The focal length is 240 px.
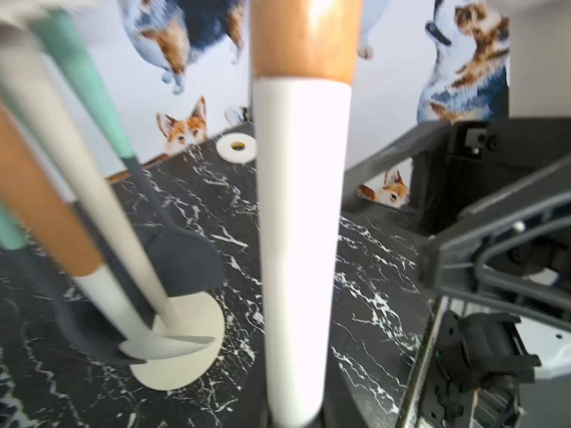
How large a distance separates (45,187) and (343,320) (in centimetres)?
44.1

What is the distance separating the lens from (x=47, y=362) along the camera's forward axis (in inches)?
13.90

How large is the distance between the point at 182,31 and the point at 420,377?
687 millimetres

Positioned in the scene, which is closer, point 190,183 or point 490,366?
point 490,366

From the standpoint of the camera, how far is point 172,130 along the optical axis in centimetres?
63.8

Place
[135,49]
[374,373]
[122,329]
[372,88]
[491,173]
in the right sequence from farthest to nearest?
[372,88], [135,49], [374,373], [122,329], [491,173]

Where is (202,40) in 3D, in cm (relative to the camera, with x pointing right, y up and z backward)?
(-19.9, 39.5, -58.0)

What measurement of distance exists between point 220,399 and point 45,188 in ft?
1.158

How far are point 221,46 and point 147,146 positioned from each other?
308mm

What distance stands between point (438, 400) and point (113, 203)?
210 mm

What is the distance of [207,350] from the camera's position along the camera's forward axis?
14.96 inches

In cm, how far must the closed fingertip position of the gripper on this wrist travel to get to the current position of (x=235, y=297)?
37.0

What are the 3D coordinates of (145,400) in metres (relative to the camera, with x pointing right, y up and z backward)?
(-0.190, -0.239, -0.341)

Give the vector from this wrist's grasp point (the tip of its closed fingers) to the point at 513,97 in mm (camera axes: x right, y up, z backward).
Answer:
(114, 105, -21)

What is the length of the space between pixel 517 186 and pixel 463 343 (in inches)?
16.43

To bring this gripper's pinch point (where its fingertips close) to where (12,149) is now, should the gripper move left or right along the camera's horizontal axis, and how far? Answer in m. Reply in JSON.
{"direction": "left", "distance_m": 0.111}

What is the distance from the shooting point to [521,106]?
0.380 ft

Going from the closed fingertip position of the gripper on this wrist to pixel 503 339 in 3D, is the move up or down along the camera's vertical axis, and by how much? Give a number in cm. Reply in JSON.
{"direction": "down", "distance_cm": 11.2}

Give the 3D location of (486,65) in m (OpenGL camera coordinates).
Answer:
(0.362, 0.251, -0.408)

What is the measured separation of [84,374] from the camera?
1.146ft

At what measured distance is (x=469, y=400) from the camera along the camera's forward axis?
0.375 metres

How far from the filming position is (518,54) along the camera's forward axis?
0.105 meters

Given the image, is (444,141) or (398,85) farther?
(398,85)

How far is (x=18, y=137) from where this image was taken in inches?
3.95

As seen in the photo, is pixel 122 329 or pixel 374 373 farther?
pixel 374 373

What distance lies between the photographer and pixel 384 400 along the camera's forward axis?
0.375m

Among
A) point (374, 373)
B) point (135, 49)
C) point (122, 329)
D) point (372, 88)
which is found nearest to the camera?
point (122, 329)
